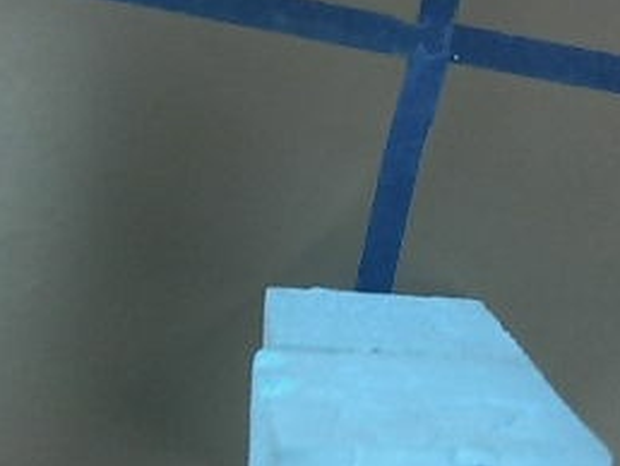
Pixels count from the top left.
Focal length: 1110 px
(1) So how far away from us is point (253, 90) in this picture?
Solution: 319 mm
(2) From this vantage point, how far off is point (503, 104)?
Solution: 322 mm
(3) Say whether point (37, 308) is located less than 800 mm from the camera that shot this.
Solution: Yes
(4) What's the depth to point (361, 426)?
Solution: 226 mm
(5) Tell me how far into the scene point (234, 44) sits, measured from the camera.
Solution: 316 mm
